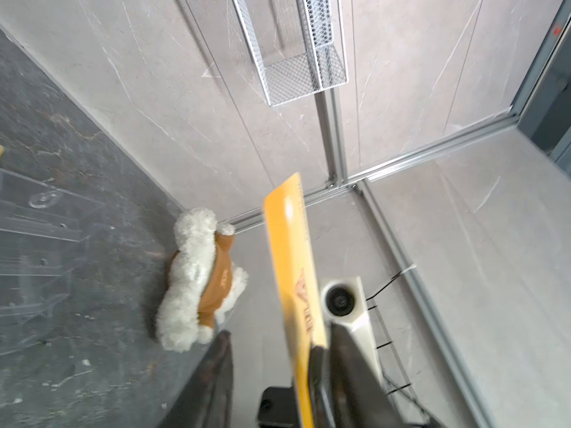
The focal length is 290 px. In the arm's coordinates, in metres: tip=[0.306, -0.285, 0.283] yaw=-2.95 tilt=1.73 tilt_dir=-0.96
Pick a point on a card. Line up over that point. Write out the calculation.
Card: pixel (292, 260)
Spot straight below the gripper: (282, 351)
Offset right in the image: about -0.025 m, after correcting for the viewing angle (in raw pixels, the point is right of the landing spot)
Offset up in the image: about 0.000 m
Image right, in the arm's axes = (cos(yaw), sin(yaw)) = (cos(-2.95), sin(-2.95)) = (-0.982, -0.190)
Image up, in the arm's axes = (-sin(yaw), cos(yaw)) = (0.190, -0.982)
Move = offset right * image right + offset up * image up = -0.025 * (-0.982, -0.190) + 0.000 * (0.190, -0.982) = (0.025, 0.005) m
New position = tip + move = (0.306, -0.285) + (0.025, 0.005) = (0.331, -0.280) m
Length of the move = sqrt(0.025^2 + 0.005^2) = 0.025 m
Lined up before the move (within 0.02 m)? 0.025 >= 0.02, so no
